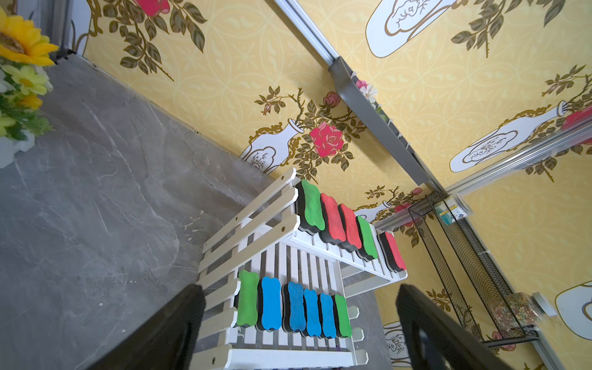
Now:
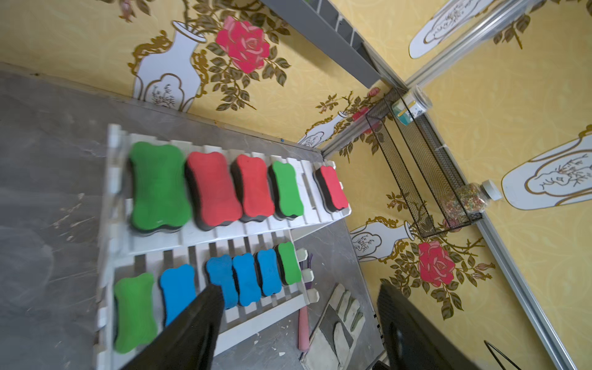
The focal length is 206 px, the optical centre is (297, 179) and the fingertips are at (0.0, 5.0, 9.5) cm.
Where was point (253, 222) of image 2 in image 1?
[346, 251]
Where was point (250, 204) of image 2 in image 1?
[349, 235]
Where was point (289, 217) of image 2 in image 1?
[366, 258]
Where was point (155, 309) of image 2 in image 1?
[256, 302]
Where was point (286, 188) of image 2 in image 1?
[367, 235]
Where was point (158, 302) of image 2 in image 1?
[257, 299]
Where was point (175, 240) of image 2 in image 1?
[310, 240]
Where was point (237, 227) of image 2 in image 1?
[337, 249]
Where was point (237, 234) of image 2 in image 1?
[337, 255]
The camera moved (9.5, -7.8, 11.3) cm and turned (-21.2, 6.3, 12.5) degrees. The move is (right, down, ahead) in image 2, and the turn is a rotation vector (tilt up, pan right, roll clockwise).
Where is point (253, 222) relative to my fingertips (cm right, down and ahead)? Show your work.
Match in image 1: (346, 251)
Lens distortion: small
With the camera's turn undone = (346, 251) rotated by (21.2, -6.3, -12.5) degrees = (326, 163)
Shift in x = 326 - 253 = 73 px
Pixels from centre = 326 - 297 = 29 px
Depth = (focal length × move right - pixels from centre × move ahead) / shift = (206 × 9.5 - 29 × 11.3) / 73 = (1957 - 327.7) / 73 = 1629.3 / 73 = 22.3 cm
Right of the camera ≈ -4.7 cm
Down from the camera ≈ 4.4 cm
From the fingertips = (right, down, depth) - fingertips = (-4.7, 4.4, 22.3) - (0.0, 5.0, 9.5) = (-4.7, -0.6, 12.8) cm
If I closed now, would that point be between the fingertips? no
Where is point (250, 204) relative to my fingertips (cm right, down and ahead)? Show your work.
Match in image 1: (349, 235)
Lens distortion: small
With the camera's turn undone = (349, 235) rotated by (21.2, -6.3, -12.5) degrees = (327, 148)
Shift in x = 327 - 250 = 77 px
Pixels from centre = 327 - 297 = 30 px
Depth = (focal length × move right - pixels from centre × move ahead) / shift = (206 × 9.5 - 30 × 11.3) / 77 = (1957 - 339) / 77 = 1618 / 77 = 21.0 cm
Right of the camera = (x - centre x) × depth / focal length = (250 - 297) × 21.0 / 206 = -4.8 cm
Down from the camera = (y - centre y) × depth / focal length = (204 - 179) × 21.0 / 206 = 2.5 cm
From the fingertips = (right, down, depth) - fingertips = (-4.8, 2.5, 21.0) - (0.0, 5.0, 9.5) = (-4.8, -2.5, 11.5) cm
If I closed now, would that point be between the fingertips? no
